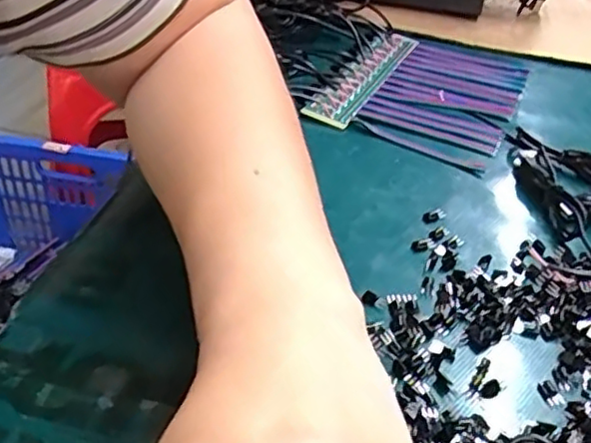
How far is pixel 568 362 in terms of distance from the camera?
275mm

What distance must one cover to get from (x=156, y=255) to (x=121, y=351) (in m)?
0.056

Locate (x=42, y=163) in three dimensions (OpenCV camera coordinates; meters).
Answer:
(-0.414, -0.096, 1.099)

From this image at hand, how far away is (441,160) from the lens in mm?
396

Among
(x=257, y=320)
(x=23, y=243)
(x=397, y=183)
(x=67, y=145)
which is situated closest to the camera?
(x=257, y=320)

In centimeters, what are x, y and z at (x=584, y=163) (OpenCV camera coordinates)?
(17.4, -3.5, 39.0)

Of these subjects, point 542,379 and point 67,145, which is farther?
point 67,145

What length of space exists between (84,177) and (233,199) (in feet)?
3.140

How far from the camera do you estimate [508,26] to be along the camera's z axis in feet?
1.832

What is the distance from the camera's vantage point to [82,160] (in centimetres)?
106.8

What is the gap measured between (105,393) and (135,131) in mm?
122

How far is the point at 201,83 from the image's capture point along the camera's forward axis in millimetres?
292

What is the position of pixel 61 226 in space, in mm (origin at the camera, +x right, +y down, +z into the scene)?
(-402, 9, 1152)

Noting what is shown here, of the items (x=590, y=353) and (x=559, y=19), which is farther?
(x=559, y=19)

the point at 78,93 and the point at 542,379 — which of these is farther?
the point at 78,93

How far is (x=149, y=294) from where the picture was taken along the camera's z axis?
30.6cm

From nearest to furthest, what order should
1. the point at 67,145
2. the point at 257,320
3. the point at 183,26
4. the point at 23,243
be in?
1. the point at 257,320
2. the point at 183,26
3. the point at 67,145
4. the point at 23,243

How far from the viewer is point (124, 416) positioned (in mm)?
257

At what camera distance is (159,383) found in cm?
26.7

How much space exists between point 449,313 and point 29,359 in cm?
18.2

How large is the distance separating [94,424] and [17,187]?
0.953 metres

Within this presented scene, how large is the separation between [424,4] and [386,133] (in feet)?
0.670

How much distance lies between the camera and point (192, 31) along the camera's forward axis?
0.302 metres
